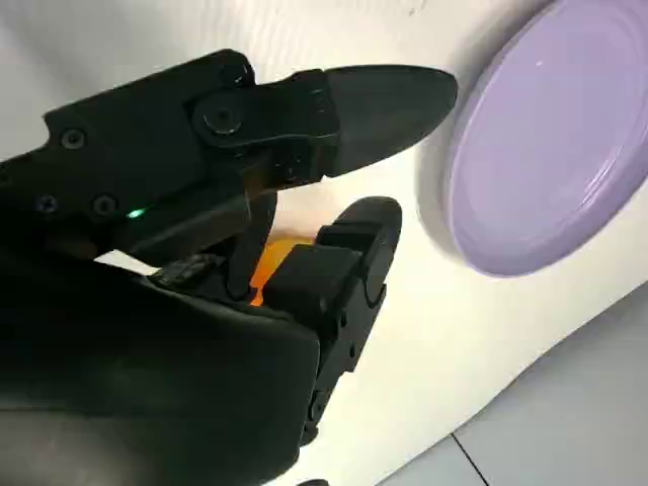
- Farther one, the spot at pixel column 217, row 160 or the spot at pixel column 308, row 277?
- The spot at pixel column 308, row 277.
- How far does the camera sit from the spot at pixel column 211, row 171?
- Around 7.0 cm.
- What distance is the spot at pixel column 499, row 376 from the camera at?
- Around 46.2 cm.
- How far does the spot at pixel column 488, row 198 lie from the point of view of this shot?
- Around 28.3 cm.
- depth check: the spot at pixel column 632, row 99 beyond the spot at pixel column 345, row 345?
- Yes.
